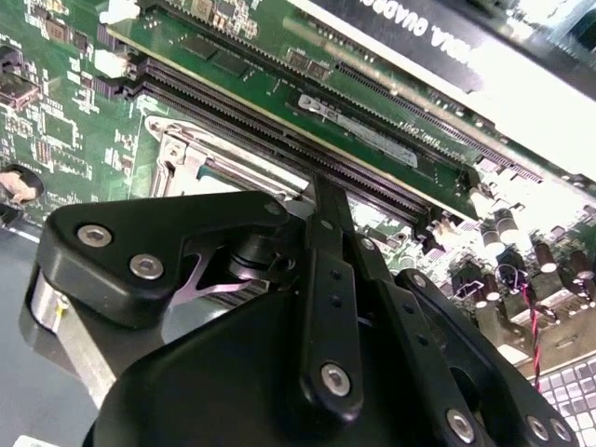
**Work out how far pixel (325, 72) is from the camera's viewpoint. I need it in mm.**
134 mm.

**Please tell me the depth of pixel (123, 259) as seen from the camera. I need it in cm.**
7.0 cm.

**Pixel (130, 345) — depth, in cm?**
6.8 cm.

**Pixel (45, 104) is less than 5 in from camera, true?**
No.

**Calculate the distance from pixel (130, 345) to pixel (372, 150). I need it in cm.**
9.4 cm.

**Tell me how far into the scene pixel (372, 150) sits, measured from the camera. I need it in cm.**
12.6 cm.

